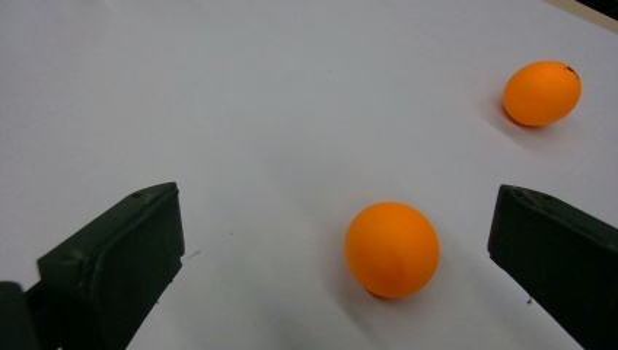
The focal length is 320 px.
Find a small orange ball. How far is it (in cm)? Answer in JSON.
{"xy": [391, 236], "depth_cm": 12.4}
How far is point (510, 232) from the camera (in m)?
0.08
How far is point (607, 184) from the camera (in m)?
0.19
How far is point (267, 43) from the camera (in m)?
0.23
